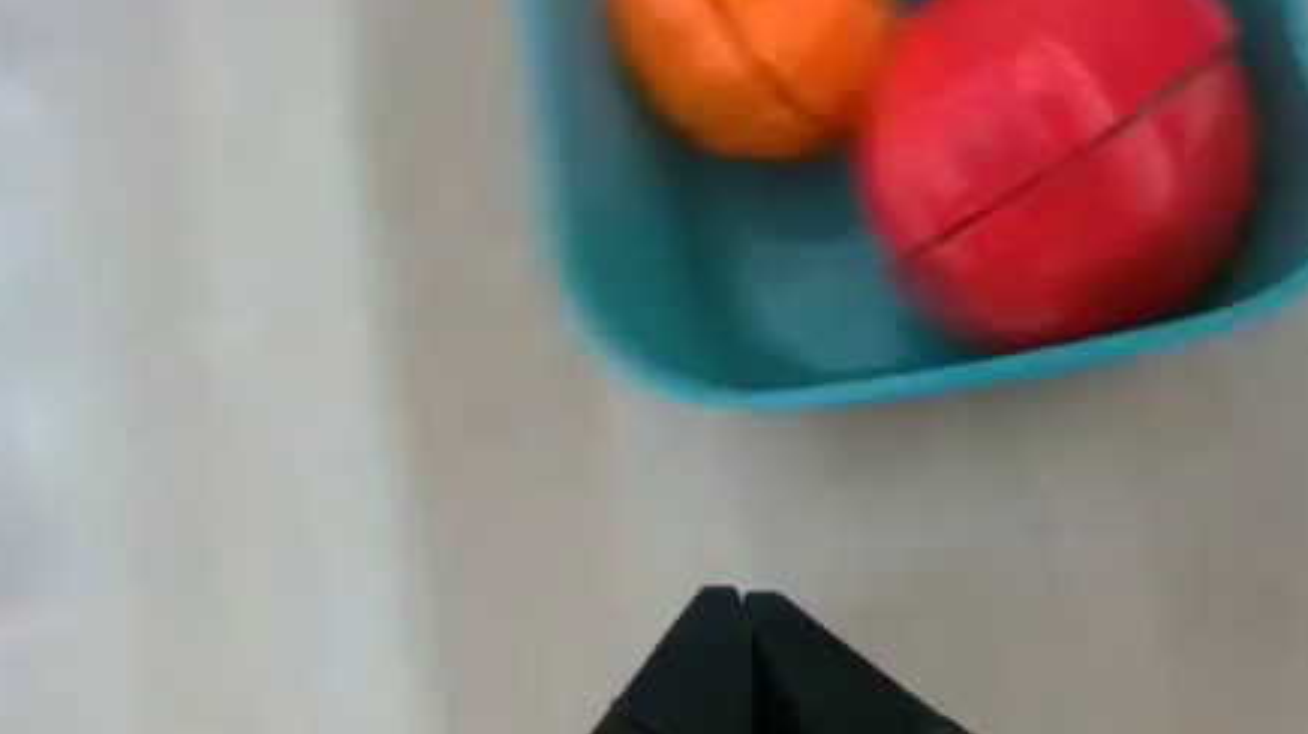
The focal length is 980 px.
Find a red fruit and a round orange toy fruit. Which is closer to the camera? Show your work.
Red fruit: pixel (1059, 133), depth ~ 11.9 cm
Round orange toy fruit: pixel (753, 1), depth ~ 14.1 cm
Depths: 11.9 < 14.1
Answer: red fruit
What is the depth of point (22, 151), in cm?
23.5
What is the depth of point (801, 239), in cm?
16.9
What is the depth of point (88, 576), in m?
0.216
